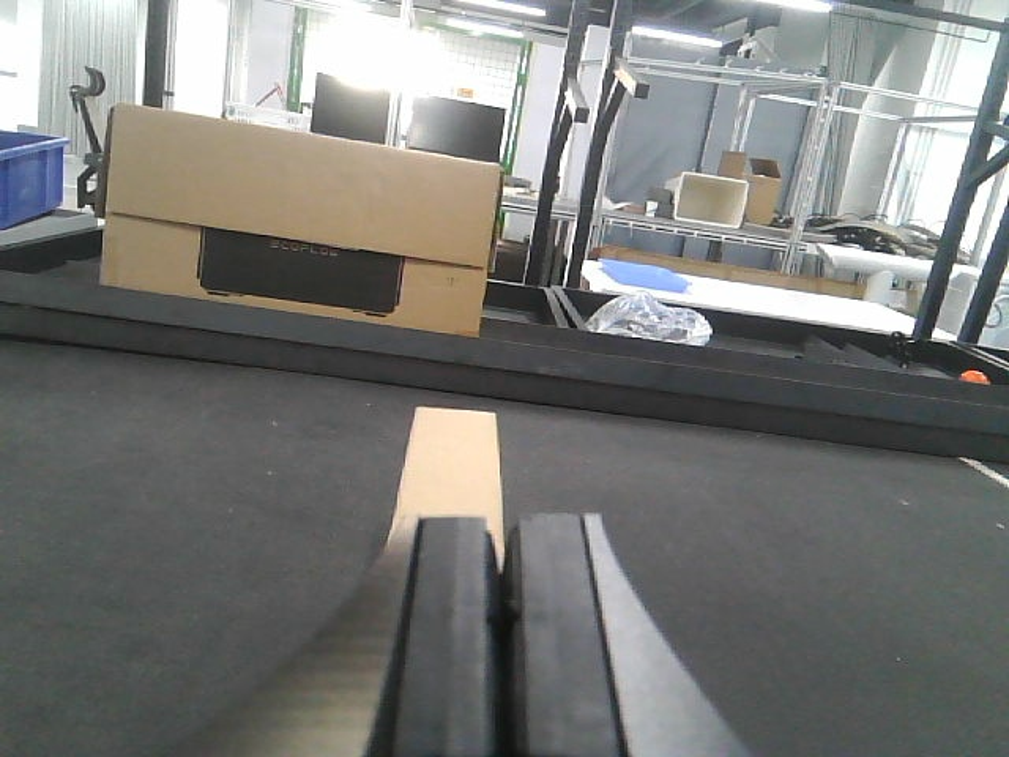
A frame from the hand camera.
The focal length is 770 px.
If one arm comes in from the left edge of the photo and another from the right, which arm is farther from the package, right or left?
A. right
B. left
-> A
Which half of the frame is the better place to drop a tool that must not touch the blue bin located at x=29, y=156, right or left?
A. left
B. right
-> B
Which way should the camera pan to push the blue bin located at x=29, y=156 further from the centre of the view, left or right?
A. right
B. left
-> A
